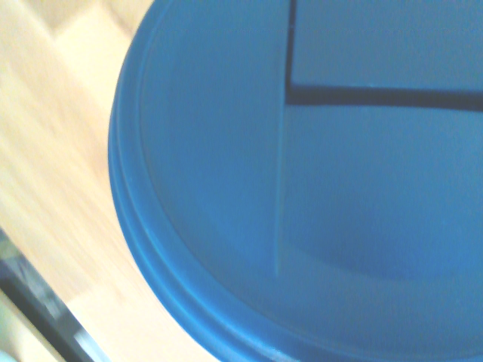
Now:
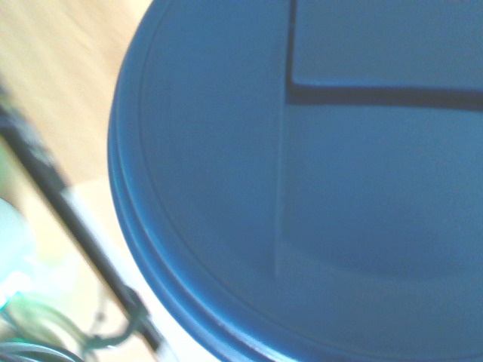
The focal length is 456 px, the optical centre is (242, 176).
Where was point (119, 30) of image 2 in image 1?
[100, 110]
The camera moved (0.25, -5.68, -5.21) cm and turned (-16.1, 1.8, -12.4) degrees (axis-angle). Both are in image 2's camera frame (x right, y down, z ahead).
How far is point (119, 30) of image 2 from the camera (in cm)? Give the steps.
Same point in image 1: (100, 110)
Lens distortion: small
Corrected for the turn = (100, 110) rotated by (16.1, -1.8, 12.4) degrees = (104, -66)
Shift in y = -66 - 30 = -96 px
Pixels from centre = -66 - 176 = -242 px
Depth = (focal length × move down - pixels from centre × move ahead) / shift = (456 × (-5.68) - (-242) × (-5.21)) / (-96) = (-2590.08 - 1260.82) / (-96) = -3850.9 / (-96) = 40.1 cm
